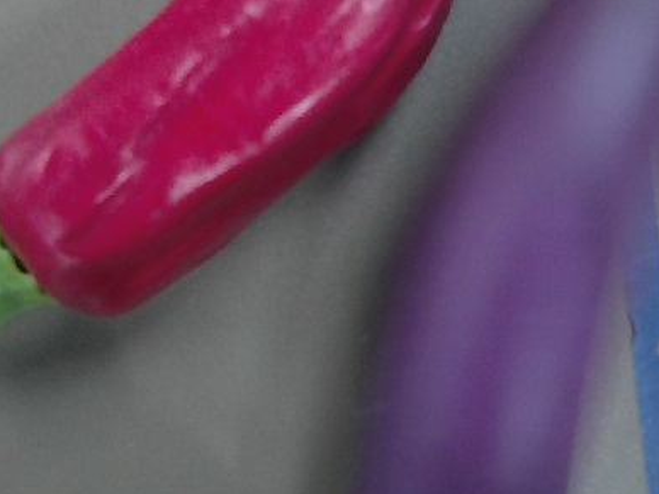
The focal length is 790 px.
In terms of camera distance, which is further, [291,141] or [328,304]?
[328,304]

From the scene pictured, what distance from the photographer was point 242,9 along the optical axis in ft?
0.403

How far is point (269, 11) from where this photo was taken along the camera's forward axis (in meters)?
0.123

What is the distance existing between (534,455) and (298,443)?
0.153ft

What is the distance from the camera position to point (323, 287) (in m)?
0.161

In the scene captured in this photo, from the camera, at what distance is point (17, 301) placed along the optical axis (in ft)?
0.443

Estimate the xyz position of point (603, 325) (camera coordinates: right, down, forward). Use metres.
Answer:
(0.057, 0.016, 0.160)

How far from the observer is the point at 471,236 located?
5.93 inches

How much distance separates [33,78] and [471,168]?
0.283 ft

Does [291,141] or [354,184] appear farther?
[354,184]

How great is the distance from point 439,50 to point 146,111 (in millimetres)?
69

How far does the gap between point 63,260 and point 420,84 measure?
3.16 inches

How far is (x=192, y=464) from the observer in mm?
159

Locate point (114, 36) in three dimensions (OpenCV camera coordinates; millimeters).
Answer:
(-42, -41, 155)

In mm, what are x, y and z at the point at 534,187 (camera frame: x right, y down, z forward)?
(40, -11, 150)

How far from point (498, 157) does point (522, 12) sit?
3.5 centimetres

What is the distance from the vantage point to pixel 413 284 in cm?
15.6

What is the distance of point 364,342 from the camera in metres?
0.162

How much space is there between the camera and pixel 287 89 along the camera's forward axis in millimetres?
122

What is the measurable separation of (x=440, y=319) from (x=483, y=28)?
2.46 inches

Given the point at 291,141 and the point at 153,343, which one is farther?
the point at 153,343
